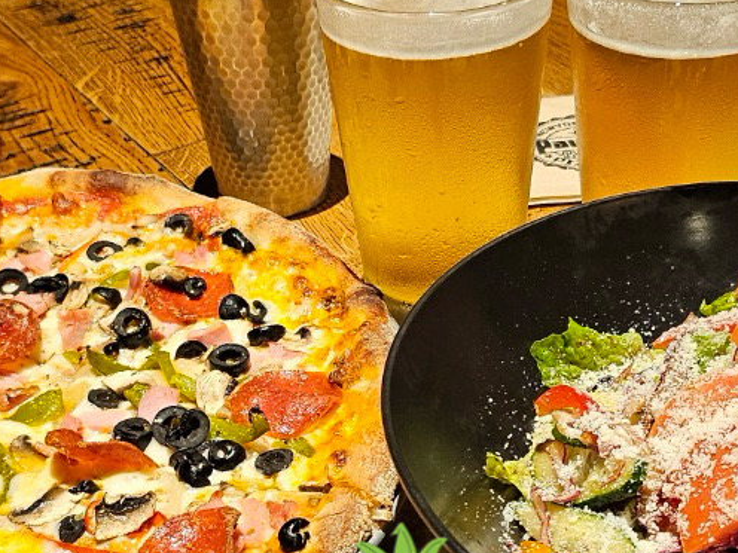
distance from camera to the paper coaster seen at column 555, row 152:
0.88 m
length (the pepperoni slice seen at column 284, row 400):
0.04 m
distance from the pepperoni slice seen at column 284, row 400 to the paper coaster seen at column 555, row 152:
0.22 m
measured depth of the stainless steel tumbler seen at column 255, row 60:
0.81 m
